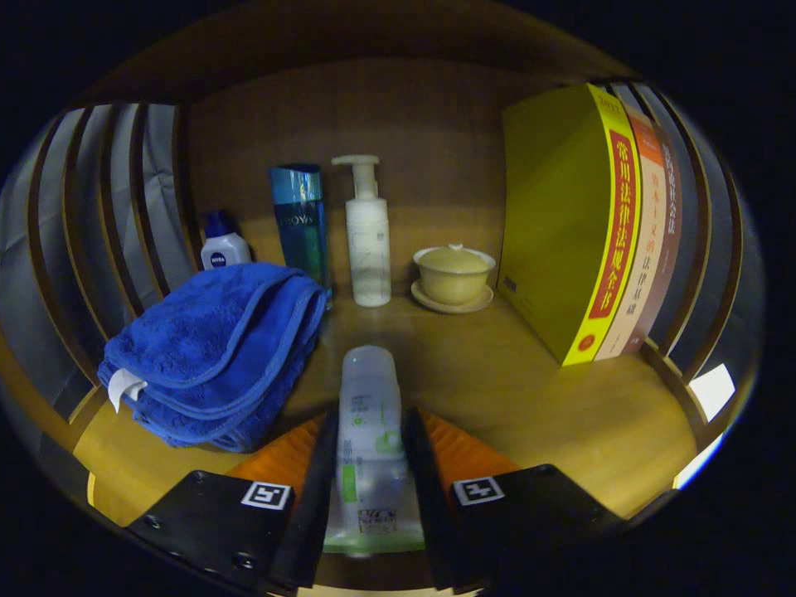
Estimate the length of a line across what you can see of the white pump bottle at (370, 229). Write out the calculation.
Real size ≈ 4.3 cm
Edge pixels: (347, 233), (389, 227)
Size in the image = √((389 − 347)² + (233 − 227)²) = 42 px
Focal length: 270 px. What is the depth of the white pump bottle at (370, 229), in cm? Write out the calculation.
Distance = focal length × real size / size in the image = 270 × 4.3 / 42 = 27.6 cm
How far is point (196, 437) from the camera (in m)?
0.110
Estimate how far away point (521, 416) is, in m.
0.153
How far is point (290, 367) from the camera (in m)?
0.175
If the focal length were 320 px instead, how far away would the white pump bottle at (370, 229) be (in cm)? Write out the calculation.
Distance = focal length × real size / size in the image = 320 × 4.3 / 42 = 32.8 cm
